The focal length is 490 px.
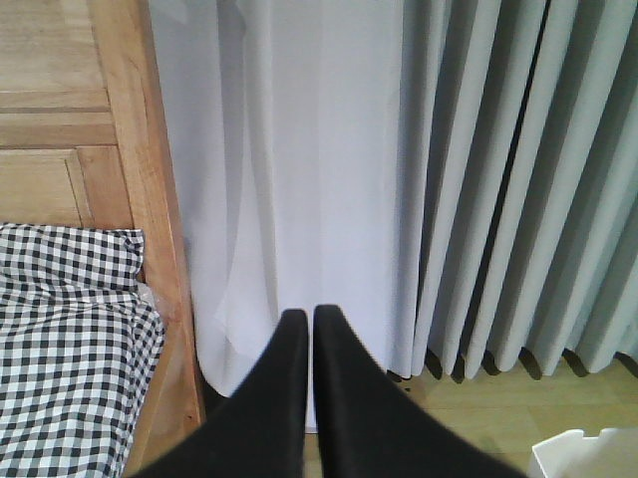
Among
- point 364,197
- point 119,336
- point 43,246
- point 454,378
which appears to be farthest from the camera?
point 454,378

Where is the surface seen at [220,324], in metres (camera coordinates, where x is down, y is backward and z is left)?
(0.212, -0.993, 0.177)

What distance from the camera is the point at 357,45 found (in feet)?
2.69

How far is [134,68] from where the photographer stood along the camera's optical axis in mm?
706

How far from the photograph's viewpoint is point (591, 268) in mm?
1147

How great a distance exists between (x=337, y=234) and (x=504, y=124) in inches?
15.47

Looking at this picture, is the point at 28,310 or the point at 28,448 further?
the point at 28,310

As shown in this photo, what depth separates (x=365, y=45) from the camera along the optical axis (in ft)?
2.69

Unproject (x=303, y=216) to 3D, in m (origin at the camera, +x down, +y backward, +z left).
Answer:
(-0.004, -0.920, 0.010)

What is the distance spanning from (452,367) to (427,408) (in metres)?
0.12

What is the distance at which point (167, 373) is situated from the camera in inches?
32.52

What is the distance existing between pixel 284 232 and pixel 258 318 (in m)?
0.20

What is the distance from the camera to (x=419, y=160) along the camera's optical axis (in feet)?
3.26

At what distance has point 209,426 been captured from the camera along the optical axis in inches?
2.90

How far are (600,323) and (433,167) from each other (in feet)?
2.15

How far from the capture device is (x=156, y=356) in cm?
79.6

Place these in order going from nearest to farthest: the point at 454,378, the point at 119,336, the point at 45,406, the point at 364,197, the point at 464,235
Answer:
the point at 45,406, the point at 119,336, the point at 364,197, the point at 464,235, the point at 454,378

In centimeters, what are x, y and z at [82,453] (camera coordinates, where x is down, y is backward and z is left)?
(26.5, -56.2, 25.6)

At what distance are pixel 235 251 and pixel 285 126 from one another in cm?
27.4

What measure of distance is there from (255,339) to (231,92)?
1.587 ft

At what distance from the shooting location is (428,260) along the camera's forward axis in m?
1.12

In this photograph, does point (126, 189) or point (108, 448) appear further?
point (126, 189)

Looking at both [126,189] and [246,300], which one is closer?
[126,189]
